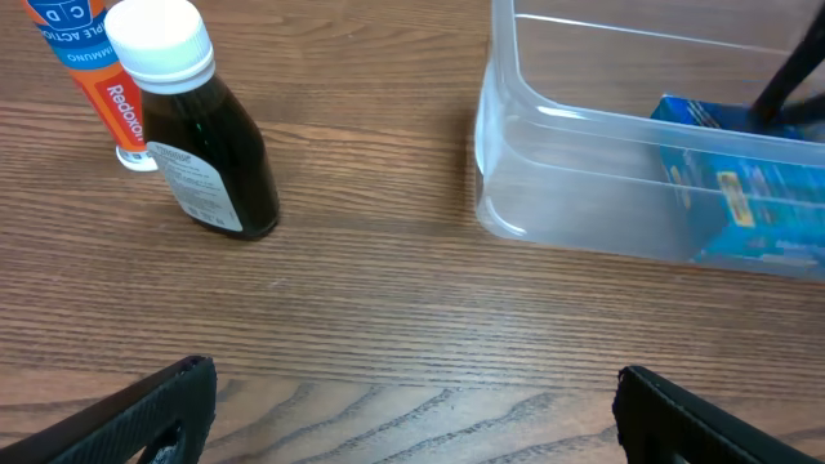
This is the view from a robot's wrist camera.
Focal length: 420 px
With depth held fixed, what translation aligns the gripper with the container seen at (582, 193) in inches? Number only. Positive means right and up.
(+3.2, +0.0)
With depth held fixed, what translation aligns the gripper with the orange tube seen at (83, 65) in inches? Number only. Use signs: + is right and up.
(-5.8, +2.3)
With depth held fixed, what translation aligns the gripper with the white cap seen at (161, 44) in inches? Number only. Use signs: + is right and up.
(-3.2, +2.7)
